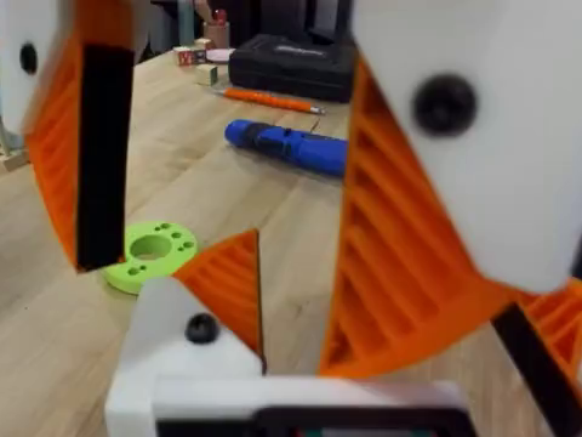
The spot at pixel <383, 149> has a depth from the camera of 4.1 in.
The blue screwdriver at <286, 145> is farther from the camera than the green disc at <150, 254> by 6.0 in.
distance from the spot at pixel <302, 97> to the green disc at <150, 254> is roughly 19.0 in
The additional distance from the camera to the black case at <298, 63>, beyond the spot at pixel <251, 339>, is 26.4 in.
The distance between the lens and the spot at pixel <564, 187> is 3.0 in.
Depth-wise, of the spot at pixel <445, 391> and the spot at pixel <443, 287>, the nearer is the spot at pixel <445, 391>.
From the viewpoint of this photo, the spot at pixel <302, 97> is 31.4 in away.
